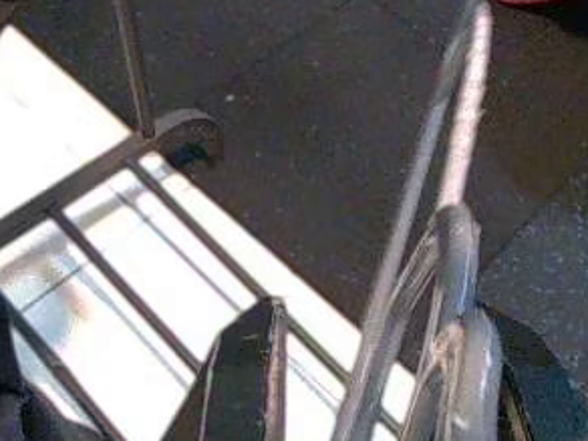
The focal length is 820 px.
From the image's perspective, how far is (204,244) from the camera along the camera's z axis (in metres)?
1.030

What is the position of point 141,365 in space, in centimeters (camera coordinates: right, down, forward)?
(-17.4, 16.6, 93.7)

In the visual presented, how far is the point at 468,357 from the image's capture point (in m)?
0.084

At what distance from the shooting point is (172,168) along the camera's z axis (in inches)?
43.82

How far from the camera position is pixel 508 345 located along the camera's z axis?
9.0 centimetres

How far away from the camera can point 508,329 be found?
0.310ft

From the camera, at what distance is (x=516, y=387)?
8.4cm

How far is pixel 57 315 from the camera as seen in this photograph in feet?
3.176

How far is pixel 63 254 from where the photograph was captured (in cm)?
101.2

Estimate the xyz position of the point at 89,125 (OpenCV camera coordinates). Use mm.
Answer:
(-286, -132, 1145)

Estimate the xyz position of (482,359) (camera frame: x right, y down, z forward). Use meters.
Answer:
(0.019, 0.014, 0.084)

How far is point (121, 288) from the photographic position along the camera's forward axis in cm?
91.6
